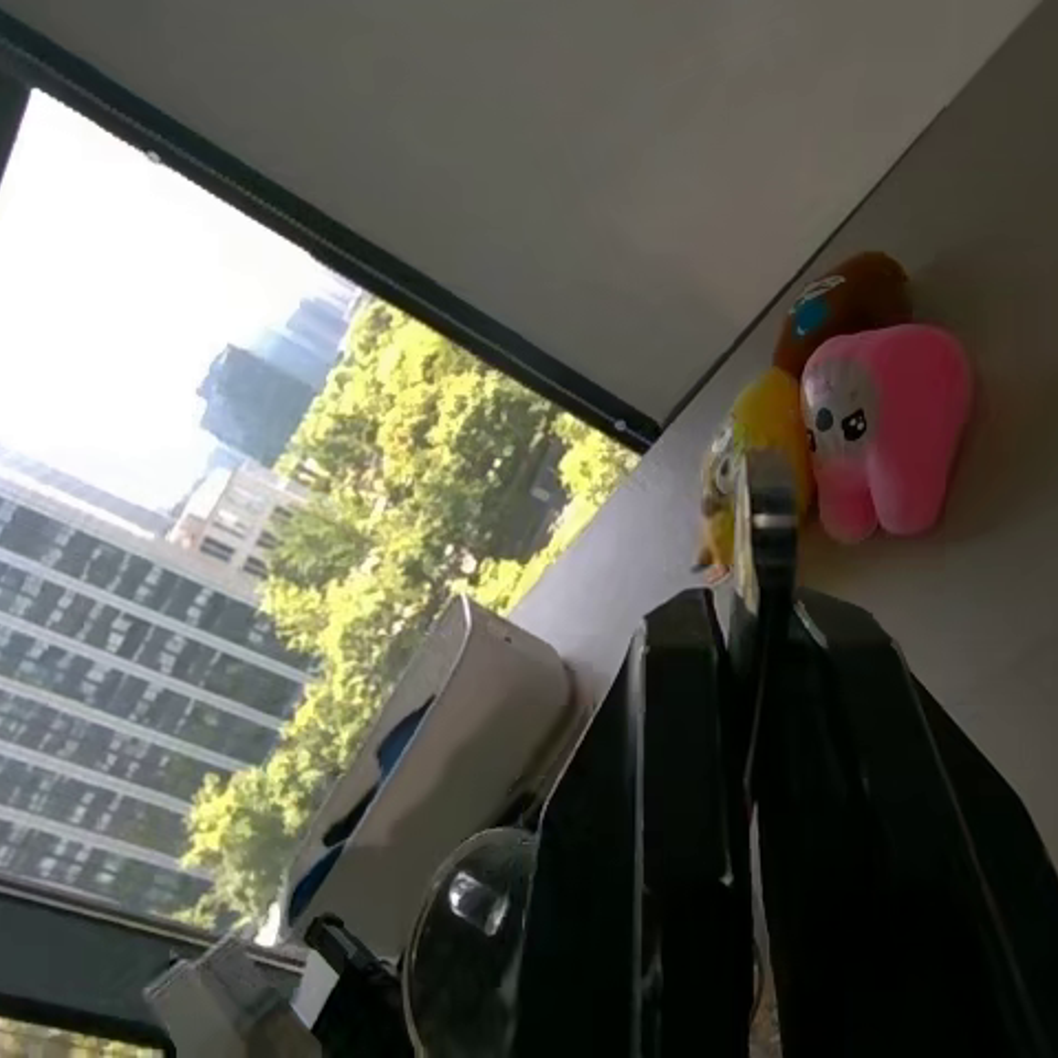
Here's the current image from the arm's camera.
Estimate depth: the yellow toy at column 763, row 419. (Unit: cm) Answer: The depth is 42.6 cm.
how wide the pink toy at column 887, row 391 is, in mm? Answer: The pink toy at column 887, row 391: about 68 mm.
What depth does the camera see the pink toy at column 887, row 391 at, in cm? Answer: Close to 35.9 cm.
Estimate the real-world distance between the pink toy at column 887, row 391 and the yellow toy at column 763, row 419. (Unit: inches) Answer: Just about 3.1 in.
